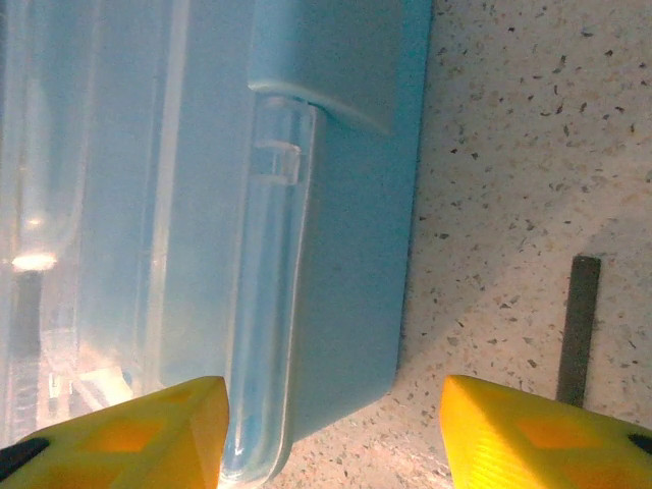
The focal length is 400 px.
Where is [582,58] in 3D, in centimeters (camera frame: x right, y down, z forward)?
(7.8, -5.9, 12.1)

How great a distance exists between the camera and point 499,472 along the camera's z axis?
6.3 centimetres

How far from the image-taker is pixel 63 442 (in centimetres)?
6.2

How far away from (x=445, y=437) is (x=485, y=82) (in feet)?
0.39

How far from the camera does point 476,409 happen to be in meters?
0.07

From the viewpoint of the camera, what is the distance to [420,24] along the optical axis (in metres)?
0.15

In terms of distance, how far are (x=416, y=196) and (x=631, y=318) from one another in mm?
80

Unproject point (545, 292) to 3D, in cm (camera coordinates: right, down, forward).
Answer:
(7.0, 1.4, 12.7)

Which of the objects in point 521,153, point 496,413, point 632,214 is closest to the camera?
point 496,413

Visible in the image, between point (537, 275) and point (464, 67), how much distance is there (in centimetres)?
8.0

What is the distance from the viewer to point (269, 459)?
4.11 inches

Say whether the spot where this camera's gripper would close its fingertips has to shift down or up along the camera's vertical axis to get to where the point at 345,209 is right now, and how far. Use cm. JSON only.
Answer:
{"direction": "up", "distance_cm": 4.7}

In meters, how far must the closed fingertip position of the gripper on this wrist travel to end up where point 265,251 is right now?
0.04

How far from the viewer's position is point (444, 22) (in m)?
0.15

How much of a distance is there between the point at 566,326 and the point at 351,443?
106 millimetres

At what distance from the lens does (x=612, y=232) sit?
0.377 ft

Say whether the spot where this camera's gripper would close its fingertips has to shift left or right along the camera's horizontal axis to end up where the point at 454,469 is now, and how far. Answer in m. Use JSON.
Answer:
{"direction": "right", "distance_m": 0.026}

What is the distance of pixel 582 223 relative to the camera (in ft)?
0.40

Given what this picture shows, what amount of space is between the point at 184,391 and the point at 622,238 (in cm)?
12.3

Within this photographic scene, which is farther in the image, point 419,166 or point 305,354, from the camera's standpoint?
point 419,166

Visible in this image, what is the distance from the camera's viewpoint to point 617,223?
11.4 cm

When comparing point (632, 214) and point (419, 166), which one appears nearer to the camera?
point (632, 214)

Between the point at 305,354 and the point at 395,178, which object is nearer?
the point at 305,354

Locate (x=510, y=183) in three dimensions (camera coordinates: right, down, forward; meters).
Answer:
(0.062, -0.022, 0.135)

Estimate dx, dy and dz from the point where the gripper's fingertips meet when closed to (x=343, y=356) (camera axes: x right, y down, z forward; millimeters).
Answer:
(4, 0, 37)

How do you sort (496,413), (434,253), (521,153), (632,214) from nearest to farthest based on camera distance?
(496,413) < (632,214) < (521,153) < (434,253)
